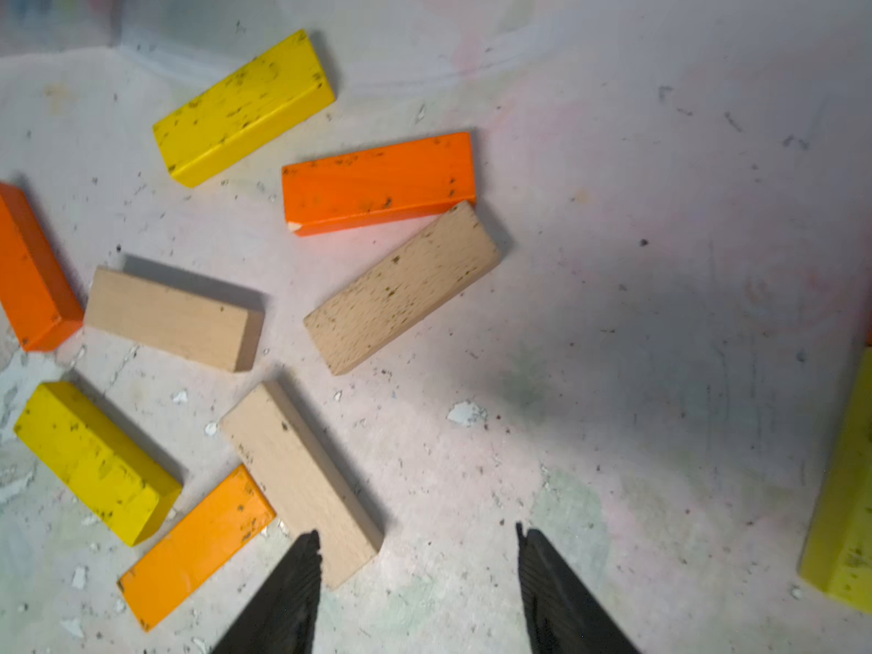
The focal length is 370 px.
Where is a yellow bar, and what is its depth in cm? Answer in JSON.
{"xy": [845, 569], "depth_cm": 13.4}
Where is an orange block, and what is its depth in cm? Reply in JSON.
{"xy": [17, 257], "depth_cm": 20.4}
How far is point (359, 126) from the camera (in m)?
0.190
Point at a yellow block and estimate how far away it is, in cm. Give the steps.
Location: (278, 89)
Endpoints: (165, 160), (320, 63)
Span in pixels = √((320 - 165)² + (160 - 63)²) = 183 px
Physical span ≈ 9.1 cm
Distance from the camera = focal length · physical span / span in pixels = 370 · 9.1 / 183 = 18.4 cm
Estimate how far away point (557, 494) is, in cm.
16.5
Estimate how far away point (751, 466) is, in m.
0.153
